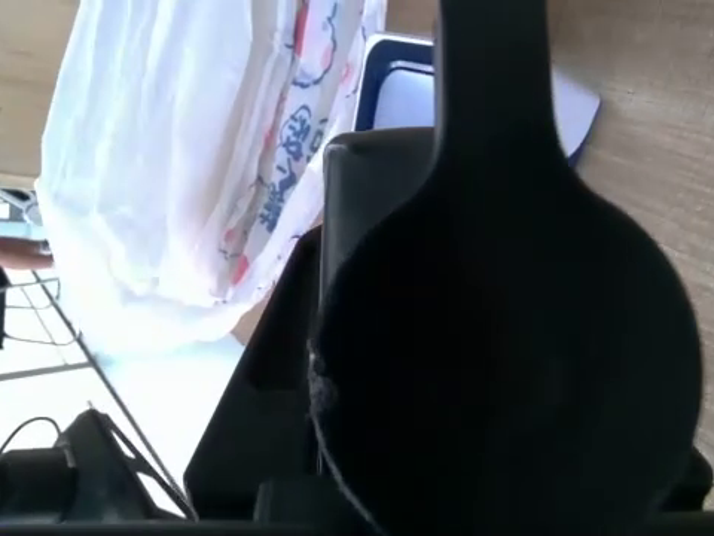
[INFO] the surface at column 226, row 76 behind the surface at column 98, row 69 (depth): 0.063 m.
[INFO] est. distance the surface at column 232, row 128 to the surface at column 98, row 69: 0.111 m.
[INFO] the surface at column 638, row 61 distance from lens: 0.209 m.
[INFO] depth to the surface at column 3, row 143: 0.625 m.
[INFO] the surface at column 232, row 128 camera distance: 0.411 m.
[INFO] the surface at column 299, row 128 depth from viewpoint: 0.364 m.
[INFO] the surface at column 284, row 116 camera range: 0.374 m.
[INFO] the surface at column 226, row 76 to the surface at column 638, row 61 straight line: 0.294 m.
